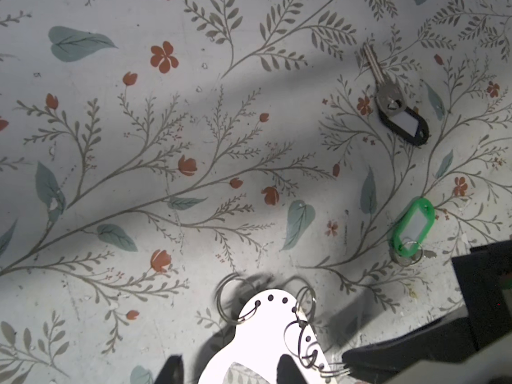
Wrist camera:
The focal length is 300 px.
Prompt: Sweeping left in the camera image, does the gripper travel toward or away from the small silver key at (388, 93)? Return JSON.
Response: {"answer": "away from"}

Prompt: If the picture were mirrored top-to-bottom, would the small silver key at (388, 93) then sit nearer the bottom edge than the green tag at (415, 224)? Return JSON.
Response: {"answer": "yes"}

Prompt: If the items were numbered upward starting from the bottom of the picture, which of the small silver key at (388, 93) or the green tag at (415, 224) gets the larger number? Return JSON.
Response: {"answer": "the small silver key"}

Prompt: If a wipe transition reveals the image starting from the right edge, is the gripper revealed after or before the green tag at (415, 224)? Return JSON.
Response: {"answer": "after"}

